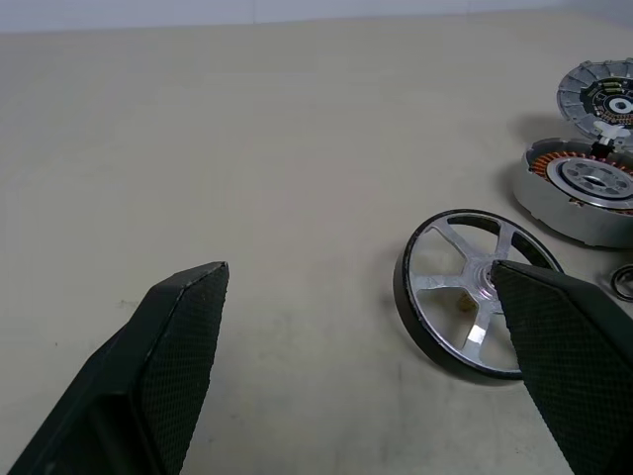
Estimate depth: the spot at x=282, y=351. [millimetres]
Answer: 163 millimetres
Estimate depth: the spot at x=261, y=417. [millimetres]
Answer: 143 millimetres
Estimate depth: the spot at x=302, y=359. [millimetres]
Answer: 161 millimetres
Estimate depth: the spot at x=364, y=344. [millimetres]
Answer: 168 millimetres
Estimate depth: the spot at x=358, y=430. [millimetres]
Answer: 144 millimetres
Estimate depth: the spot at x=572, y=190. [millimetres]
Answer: 223 millimetres
